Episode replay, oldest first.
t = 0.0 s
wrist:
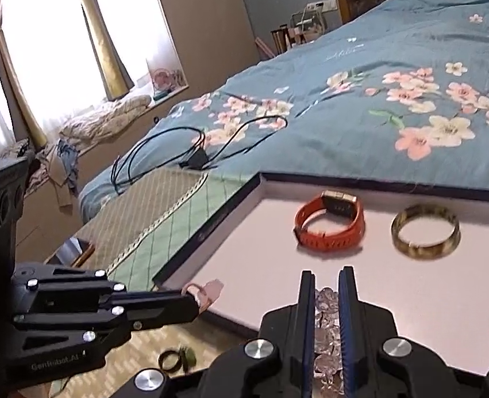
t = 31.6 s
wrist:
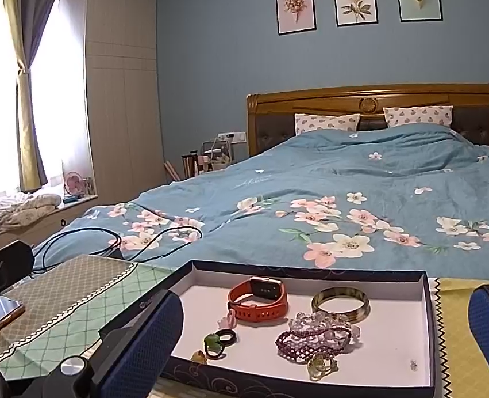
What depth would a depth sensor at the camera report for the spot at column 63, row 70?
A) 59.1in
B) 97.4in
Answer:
B
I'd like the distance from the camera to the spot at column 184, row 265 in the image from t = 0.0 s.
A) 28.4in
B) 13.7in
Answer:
B
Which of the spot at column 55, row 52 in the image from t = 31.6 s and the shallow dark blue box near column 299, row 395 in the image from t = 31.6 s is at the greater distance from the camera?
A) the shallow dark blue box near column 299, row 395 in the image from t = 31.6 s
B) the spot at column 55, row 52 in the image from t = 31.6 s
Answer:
B
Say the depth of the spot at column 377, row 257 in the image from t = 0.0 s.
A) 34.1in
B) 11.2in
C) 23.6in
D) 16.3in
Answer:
B
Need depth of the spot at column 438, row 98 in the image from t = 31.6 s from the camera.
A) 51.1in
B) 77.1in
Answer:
B
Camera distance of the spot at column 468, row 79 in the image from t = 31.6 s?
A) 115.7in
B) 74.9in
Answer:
B
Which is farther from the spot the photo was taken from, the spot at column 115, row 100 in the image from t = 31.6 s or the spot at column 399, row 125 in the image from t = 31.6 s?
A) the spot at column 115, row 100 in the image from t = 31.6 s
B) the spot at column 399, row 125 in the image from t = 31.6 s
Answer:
A
